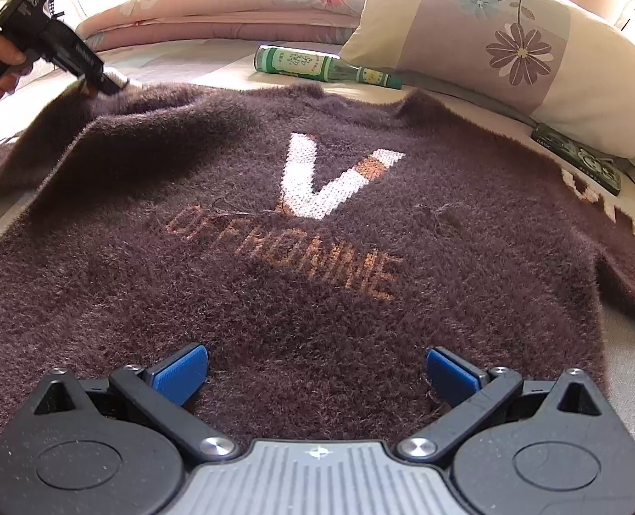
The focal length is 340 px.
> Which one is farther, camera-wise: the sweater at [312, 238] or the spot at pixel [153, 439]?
The sweater at [312, 238]
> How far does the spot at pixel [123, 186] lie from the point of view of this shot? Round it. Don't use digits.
Ten inches
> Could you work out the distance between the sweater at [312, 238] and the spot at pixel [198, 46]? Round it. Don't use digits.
Thirty-two inches
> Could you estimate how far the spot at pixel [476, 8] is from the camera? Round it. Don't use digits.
Seventeen inches
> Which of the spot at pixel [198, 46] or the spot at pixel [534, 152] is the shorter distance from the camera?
The spot at pixel [534, 152]
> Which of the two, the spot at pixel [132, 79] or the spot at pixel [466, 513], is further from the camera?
The spot at pixel [132, 79]
